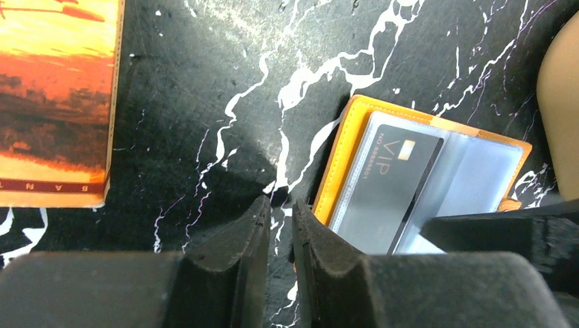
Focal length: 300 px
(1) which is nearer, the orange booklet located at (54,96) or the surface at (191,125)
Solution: orange booklet located at (54,96)
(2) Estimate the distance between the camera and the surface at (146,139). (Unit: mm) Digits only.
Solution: 118
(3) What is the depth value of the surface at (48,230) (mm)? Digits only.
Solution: 118
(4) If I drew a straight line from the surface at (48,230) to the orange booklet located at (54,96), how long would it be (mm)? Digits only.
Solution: 63
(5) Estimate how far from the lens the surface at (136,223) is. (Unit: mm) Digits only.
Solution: 130
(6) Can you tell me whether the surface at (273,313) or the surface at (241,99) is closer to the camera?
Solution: surface at (241,99)
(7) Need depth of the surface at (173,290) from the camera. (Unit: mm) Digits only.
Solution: 37
